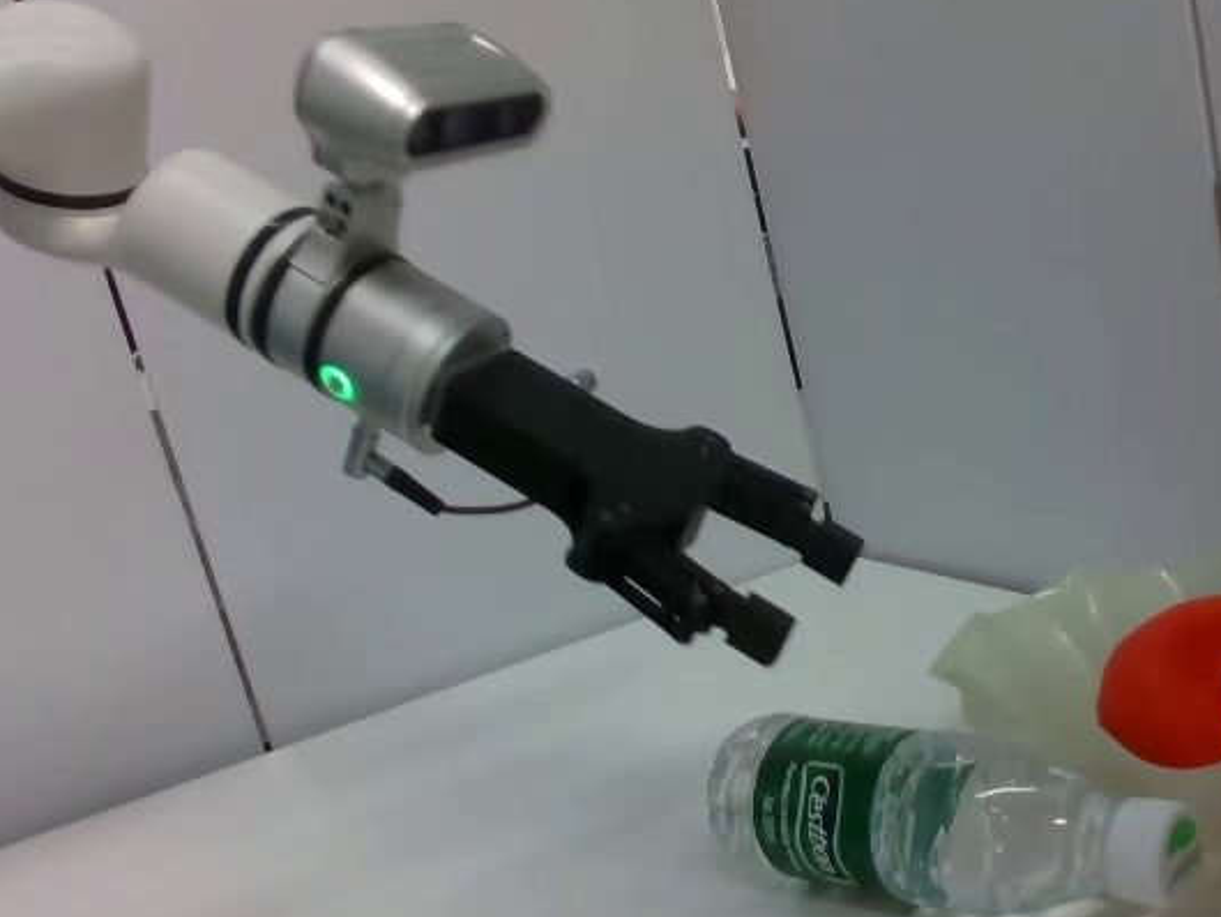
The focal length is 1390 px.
Determine the physical width of the bottle.

6.2 centimeters

From the image, estimate how long the bottle really is.

Probably 18.0 centimeters.

